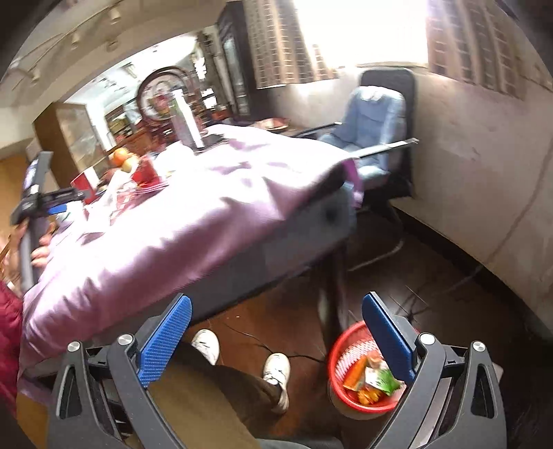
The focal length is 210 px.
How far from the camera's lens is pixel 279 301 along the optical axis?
98.9 cm

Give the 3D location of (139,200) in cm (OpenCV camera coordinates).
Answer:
(-26.5, -6.4, 33.7)

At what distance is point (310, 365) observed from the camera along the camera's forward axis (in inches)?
27.90

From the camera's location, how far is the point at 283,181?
0.693ft

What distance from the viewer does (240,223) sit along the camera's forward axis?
203mm

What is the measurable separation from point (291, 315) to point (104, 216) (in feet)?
2.720

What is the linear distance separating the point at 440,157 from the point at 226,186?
0.932m

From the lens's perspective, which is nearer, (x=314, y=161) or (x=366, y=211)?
(x=314, y=161)

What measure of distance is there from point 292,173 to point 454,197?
911 millimetres

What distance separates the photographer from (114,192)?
1.061 feet

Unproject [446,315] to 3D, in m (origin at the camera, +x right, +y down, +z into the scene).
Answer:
(0.727, 0.350, 0.662)

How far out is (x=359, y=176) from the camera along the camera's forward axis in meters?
0.281

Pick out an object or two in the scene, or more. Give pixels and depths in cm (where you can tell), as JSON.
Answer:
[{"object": "red mesh bin", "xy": [359, 370]}, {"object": "blue chair", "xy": [373, 131], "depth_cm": 78.0}]

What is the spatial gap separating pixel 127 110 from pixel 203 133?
4845 millimetres

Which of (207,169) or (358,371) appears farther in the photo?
(358,371)

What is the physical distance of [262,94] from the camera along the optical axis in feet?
5.424

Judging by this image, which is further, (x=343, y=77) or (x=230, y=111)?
(x=230, y=111)

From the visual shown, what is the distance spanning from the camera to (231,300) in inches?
10.20
